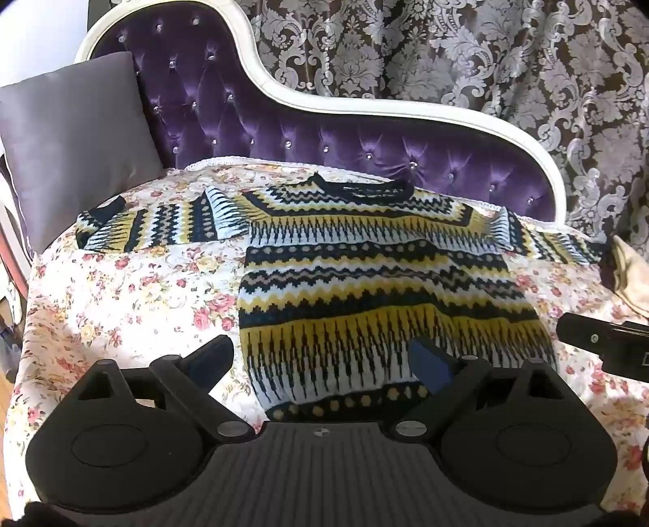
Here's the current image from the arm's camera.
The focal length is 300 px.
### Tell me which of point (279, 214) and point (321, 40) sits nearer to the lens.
point (279, 214)

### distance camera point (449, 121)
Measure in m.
0.548

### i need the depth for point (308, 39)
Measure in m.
0.539

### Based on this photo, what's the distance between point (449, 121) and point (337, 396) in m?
0.580

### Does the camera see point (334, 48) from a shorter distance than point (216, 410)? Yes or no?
no

